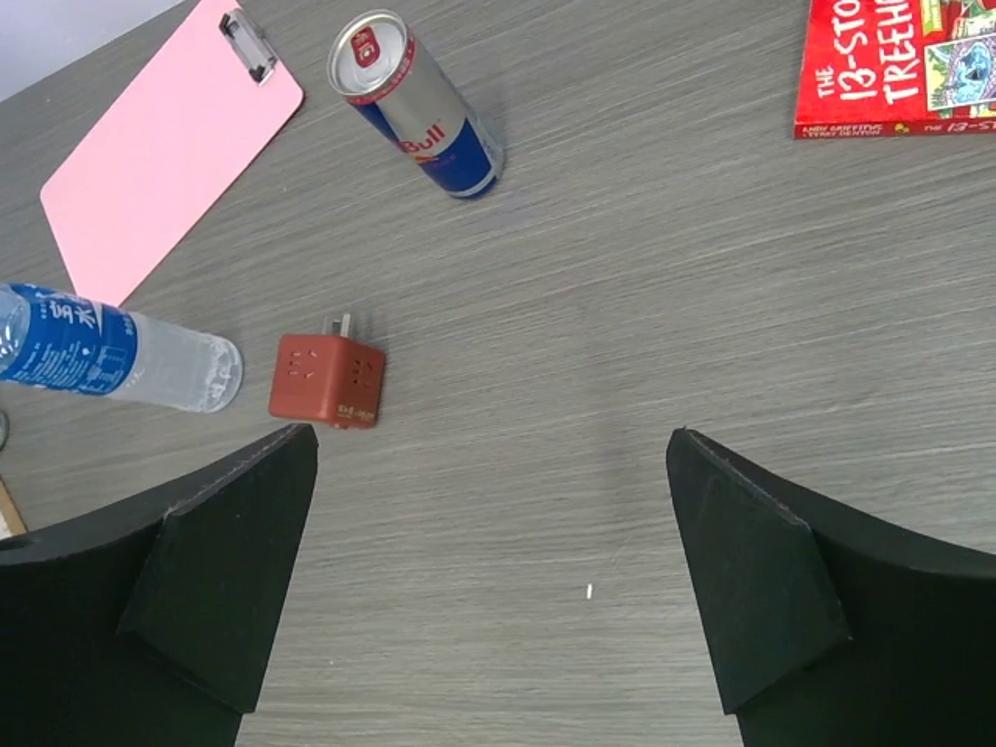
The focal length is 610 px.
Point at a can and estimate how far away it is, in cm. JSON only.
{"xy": [382, 69], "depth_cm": 32.2}
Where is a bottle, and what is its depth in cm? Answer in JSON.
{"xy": [67, 343], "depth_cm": 37.3}
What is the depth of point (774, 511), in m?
0.093
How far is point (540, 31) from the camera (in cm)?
44.8
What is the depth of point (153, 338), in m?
0.428
